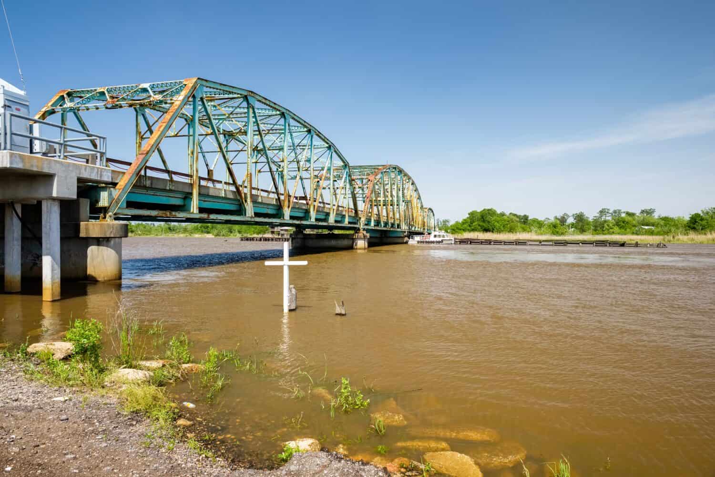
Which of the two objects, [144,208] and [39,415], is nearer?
[39,415]

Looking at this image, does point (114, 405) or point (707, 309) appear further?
point (707, 309)

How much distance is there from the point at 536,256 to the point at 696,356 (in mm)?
43094

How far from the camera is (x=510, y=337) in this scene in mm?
10656

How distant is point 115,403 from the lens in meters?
5.35

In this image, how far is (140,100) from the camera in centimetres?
2325

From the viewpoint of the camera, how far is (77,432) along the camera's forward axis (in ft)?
14.6

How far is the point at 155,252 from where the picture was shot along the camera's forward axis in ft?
159

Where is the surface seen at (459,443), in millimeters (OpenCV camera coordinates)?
(1358, 2719, 5164)

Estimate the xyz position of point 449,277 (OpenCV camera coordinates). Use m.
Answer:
(5.86, 2.51, 24.83)

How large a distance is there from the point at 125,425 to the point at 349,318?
322 inches

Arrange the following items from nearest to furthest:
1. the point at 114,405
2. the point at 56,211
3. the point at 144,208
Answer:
the point at 114,405 → the point at 56,211 → the point at 144,208

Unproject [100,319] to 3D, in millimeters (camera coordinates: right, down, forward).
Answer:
(-7332, 2303, 11086)

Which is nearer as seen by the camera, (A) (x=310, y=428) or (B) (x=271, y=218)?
(A) (x=310, y=428)

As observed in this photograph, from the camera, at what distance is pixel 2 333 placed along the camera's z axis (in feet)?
30.8

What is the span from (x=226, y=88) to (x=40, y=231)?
1538cm

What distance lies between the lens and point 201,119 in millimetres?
33062

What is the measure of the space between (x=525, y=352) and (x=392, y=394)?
428 centimetres

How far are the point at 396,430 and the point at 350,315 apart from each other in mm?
7746

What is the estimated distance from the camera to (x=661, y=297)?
17.5m

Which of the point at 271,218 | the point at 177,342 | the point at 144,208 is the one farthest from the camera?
the point at 271,218

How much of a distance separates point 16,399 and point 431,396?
19.7ft

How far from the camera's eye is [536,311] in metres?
14.2
